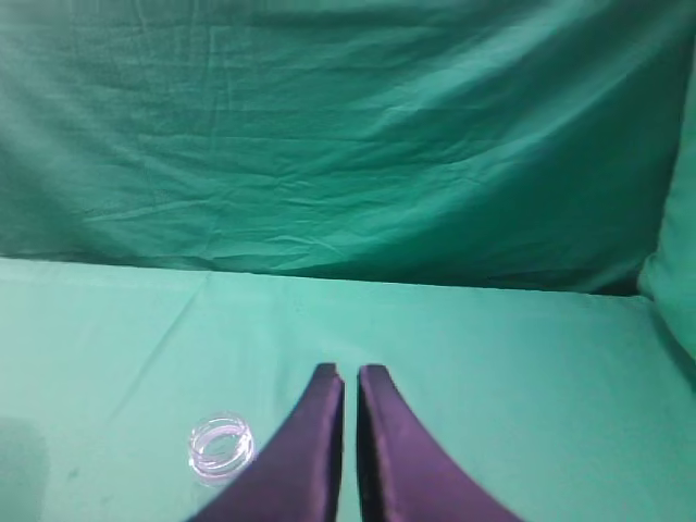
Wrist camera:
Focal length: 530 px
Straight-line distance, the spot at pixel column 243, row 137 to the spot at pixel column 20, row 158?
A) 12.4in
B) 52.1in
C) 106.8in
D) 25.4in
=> A
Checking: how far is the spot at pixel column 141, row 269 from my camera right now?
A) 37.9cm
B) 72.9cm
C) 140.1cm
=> B
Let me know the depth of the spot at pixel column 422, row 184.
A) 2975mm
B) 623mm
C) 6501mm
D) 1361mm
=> B
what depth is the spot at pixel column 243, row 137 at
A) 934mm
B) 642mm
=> B
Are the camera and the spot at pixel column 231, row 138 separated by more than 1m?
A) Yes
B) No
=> B
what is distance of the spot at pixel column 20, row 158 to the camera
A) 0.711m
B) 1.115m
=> A
